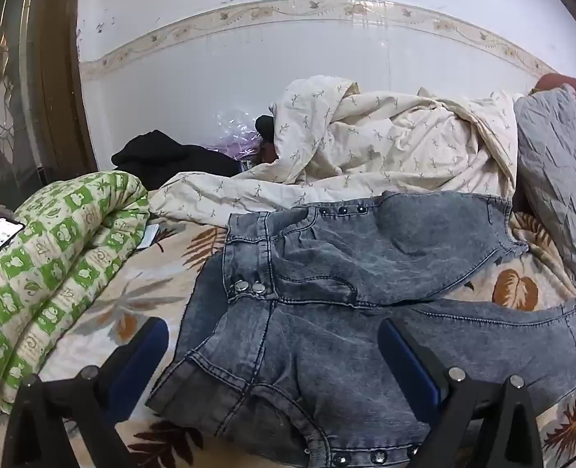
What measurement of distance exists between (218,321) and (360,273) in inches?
6.81

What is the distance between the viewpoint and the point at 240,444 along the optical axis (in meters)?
0.14

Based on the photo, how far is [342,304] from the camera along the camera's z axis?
0.26 metres

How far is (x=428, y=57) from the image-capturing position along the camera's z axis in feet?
1.86

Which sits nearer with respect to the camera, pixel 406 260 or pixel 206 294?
pixel 206 294

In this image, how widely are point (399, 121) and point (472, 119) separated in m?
0.19

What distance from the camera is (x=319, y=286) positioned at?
282 millimetres

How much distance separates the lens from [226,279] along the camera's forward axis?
1.013ft

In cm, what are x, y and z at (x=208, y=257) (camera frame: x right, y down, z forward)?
(-12.3, 3.7, 37.9)

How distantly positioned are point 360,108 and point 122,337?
0.58 m

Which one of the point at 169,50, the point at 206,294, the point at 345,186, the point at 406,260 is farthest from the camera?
the point at 169,50

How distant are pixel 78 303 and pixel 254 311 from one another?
10.02 inches

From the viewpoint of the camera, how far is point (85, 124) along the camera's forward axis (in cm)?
76.3

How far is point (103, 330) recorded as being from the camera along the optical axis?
24.1 cm

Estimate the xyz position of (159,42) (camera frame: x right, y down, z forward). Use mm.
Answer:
(-466, -735, 653)

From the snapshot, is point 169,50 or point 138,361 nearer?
point 138,361

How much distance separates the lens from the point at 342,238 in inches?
15.04

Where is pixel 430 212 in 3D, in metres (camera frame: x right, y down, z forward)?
(0.245, -0.039, 0.382)

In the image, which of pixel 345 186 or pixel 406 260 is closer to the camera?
pixel 406 260

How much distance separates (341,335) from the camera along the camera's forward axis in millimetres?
229

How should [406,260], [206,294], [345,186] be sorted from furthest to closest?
[345,186] → [406,260] → [206,294]

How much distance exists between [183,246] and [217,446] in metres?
0.33

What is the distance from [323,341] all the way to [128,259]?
0.35m
